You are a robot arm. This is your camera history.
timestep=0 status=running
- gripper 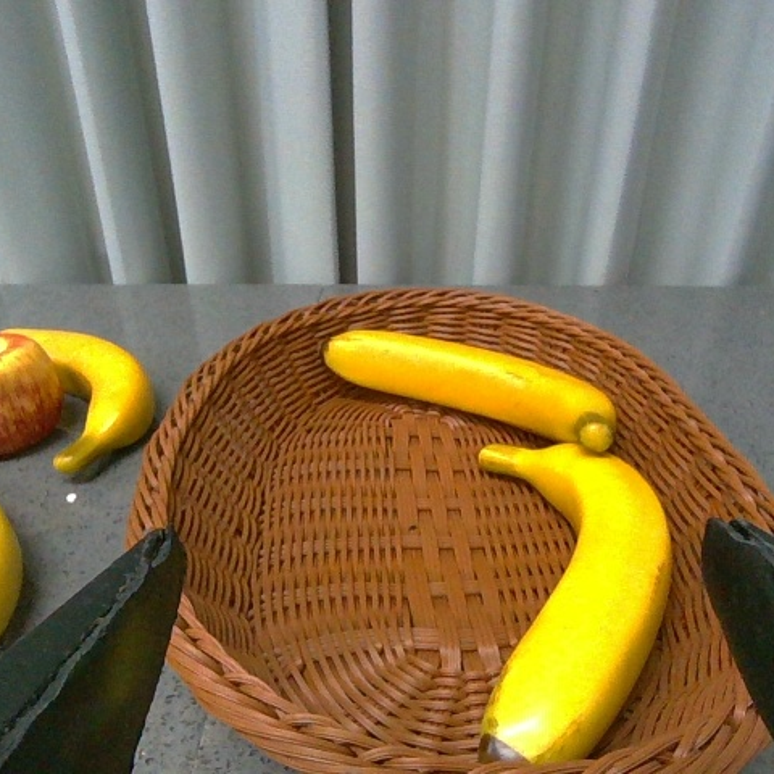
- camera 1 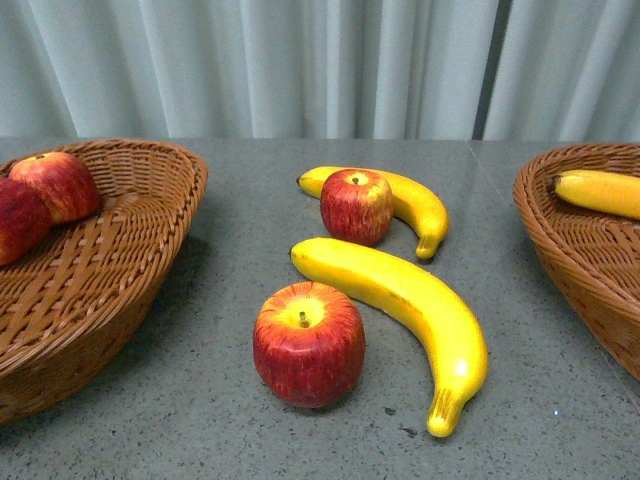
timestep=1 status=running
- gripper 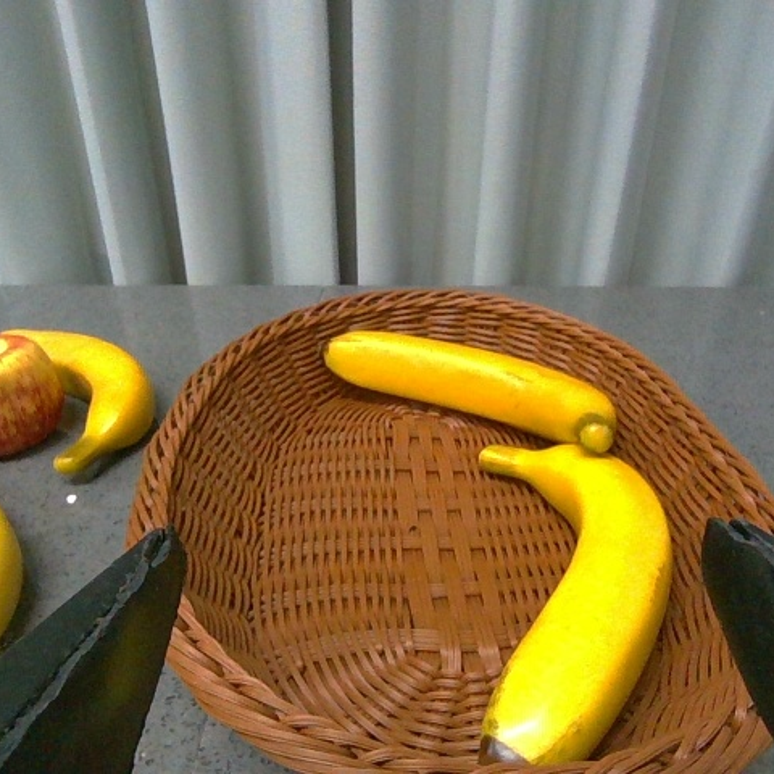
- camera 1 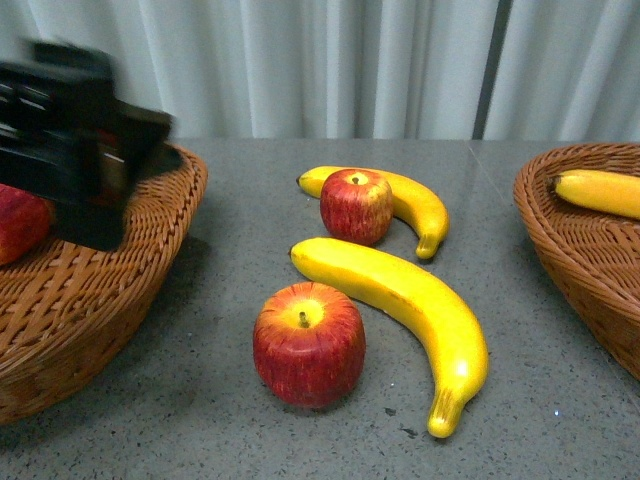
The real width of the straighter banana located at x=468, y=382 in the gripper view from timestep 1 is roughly 4.0cm.
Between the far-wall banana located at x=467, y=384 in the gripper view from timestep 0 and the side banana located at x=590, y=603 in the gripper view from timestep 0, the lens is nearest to the side banana.
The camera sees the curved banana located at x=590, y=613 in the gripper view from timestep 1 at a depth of 23.0cm.
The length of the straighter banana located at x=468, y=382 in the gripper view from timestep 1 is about 17.6cm.
